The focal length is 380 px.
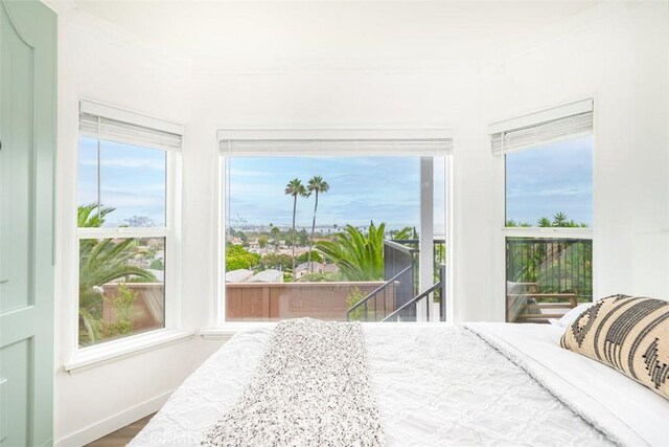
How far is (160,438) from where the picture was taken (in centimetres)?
96

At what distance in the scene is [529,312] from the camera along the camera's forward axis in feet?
8.87

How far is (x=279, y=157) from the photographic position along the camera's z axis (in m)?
2.97

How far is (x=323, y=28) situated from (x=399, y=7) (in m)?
0.49

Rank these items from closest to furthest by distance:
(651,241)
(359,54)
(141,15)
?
(651,241), (141,15), (359,54)

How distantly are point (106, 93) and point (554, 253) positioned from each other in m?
3.11

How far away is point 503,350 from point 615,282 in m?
1.10

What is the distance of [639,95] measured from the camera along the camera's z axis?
6.75ft

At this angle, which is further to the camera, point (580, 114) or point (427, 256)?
point (427, 256)

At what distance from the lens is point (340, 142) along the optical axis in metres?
2.87

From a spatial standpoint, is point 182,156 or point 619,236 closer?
point 619,236

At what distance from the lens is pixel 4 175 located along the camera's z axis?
1.59 m

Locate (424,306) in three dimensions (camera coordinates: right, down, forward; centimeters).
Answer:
(72, 65, 300)

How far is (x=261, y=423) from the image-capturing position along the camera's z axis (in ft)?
3.16

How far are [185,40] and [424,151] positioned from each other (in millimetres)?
1838

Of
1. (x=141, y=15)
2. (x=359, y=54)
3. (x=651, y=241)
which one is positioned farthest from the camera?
(x=359, y=54)

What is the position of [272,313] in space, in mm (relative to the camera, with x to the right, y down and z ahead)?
(-492, 711, 2994)

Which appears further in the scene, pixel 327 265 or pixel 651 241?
pixel 327 265

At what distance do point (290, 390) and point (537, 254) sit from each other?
2.18 metres

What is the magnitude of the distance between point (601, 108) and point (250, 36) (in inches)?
86.2

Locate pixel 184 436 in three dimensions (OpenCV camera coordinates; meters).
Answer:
(-0.38, 0.54, 0.96)

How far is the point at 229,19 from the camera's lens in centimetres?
226

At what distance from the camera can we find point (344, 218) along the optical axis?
119 inches
